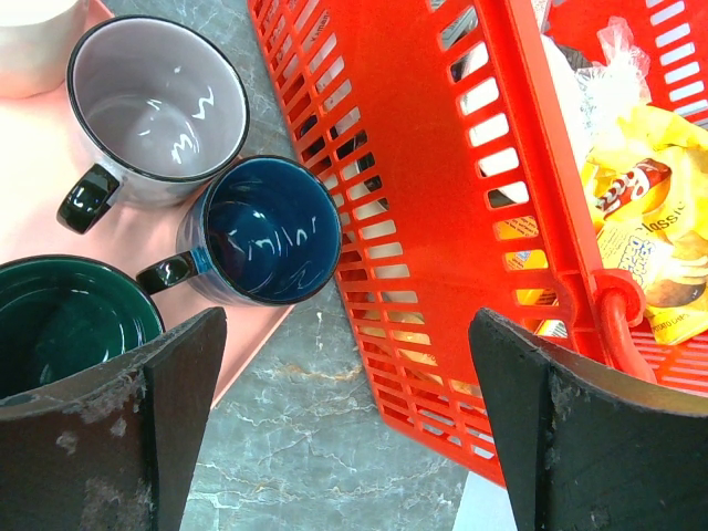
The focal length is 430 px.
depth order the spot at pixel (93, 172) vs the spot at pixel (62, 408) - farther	spot at pixel (93, 172)
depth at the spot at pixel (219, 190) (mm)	272
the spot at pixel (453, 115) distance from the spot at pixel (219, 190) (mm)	149
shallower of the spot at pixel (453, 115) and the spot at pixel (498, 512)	spot at pixel (453, 115)
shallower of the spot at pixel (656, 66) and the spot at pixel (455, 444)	spot at pixel (455, 444)
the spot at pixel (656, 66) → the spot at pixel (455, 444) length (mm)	352
